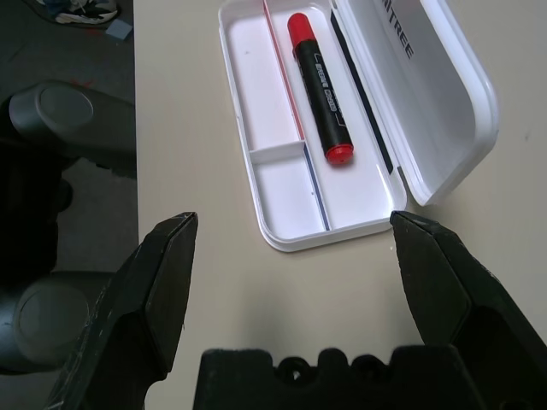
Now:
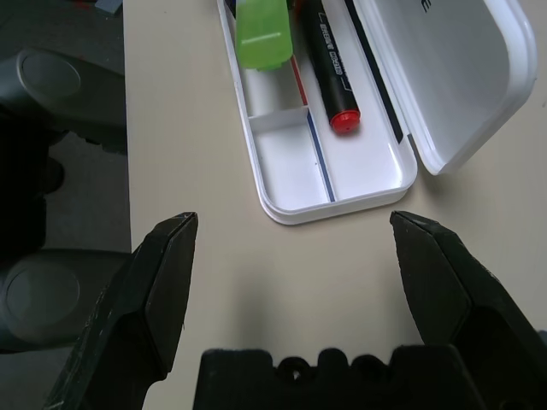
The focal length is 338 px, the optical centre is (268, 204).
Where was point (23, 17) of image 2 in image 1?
[39, 46]
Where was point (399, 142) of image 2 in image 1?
[390, 173]
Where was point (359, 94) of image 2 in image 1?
[352, 128]
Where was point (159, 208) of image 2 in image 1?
hidden
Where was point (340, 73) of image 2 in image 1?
[335, 109]
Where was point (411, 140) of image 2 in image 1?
[401, 172]
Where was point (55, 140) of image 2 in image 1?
[67, 166]
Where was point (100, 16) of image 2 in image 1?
[110, 42]
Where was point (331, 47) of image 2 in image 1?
[326, 85]
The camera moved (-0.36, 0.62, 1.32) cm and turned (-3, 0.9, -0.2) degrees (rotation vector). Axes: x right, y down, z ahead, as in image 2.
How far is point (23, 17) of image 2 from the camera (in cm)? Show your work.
Match in image 1: (39, 46)
Lens distortion: small
Corrected for the turn = (39, 46) rotated by (3, -0.9, 0.2) degrees = (25, 21)
Disparity in y = 21 - 17 = 4 px, too small to triangulate
Estimated depth ≈ 128.1 cm
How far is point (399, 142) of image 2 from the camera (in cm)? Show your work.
Match in image 1: (390, 173)
Lens distortion: small
Corrected for the turn = (390, 173) rotated by (3, -0.9, 0.2) degrees = (385, 156)
Disparity in x = 385 - 399 = -14 px
Pixels from centre = 385 - 268 = 117 px
Depth = (focal length × move right - pixels from centre × move ahead) / disparity = (338 × (-0.36) - 117 × 1.32) / (-14) = (-121.68 - 154.44) / (-14) = -276.12 / (-14) = 19.7 cm
